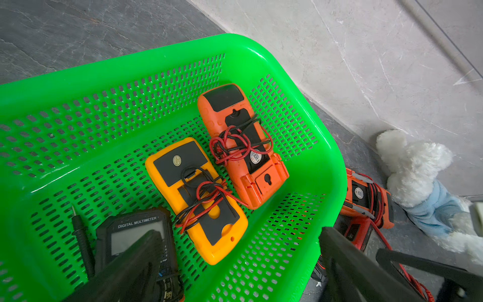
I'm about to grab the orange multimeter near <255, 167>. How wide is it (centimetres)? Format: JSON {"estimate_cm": 8.7}
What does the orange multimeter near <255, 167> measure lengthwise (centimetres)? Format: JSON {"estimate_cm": 16.5}
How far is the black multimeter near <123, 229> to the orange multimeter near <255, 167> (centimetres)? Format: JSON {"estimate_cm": 16.4}
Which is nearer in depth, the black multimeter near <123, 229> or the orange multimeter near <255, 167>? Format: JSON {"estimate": "black multimeter"}
